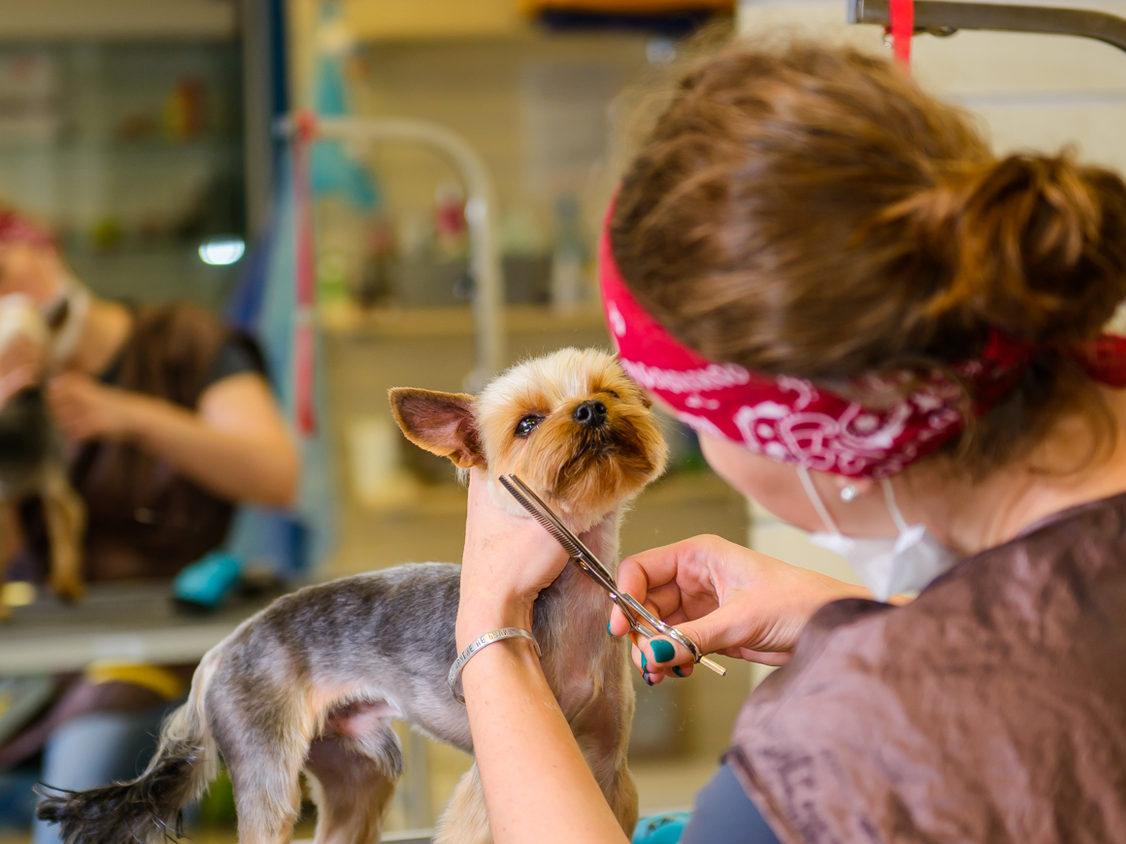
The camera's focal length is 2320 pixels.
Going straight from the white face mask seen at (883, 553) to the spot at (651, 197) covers 0.23 m.
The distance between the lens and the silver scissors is 1.35 m.
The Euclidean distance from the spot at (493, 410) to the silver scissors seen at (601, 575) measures 0.11 m.
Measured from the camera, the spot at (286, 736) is 1.39 m away.
